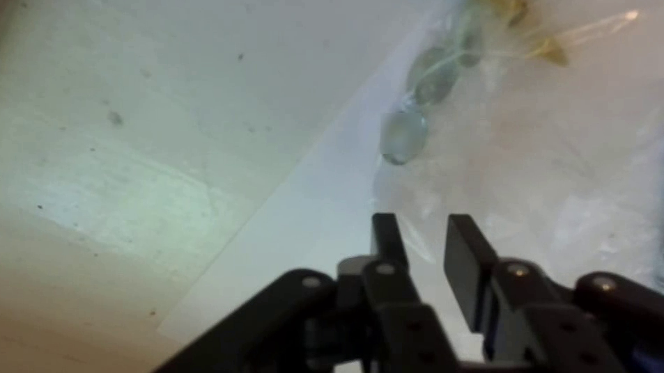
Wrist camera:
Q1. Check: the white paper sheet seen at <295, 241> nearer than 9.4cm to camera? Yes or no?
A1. No.

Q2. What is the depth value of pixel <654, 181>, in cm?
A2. 19.5cm.

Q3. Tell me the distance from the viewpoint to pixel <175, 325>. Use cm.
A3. 19.2cm.

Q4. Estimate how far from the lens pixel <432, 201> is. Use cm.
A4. 18.5cm.

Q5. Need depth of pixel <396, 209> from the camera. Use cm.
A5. 18.3cm.

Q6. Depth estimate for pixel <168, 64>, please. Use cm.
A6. 14.4cm.

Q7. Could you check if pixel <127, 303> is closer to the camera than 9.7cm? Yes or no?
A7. No.

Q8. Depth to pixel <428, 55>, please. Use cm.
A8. 15.6cm.

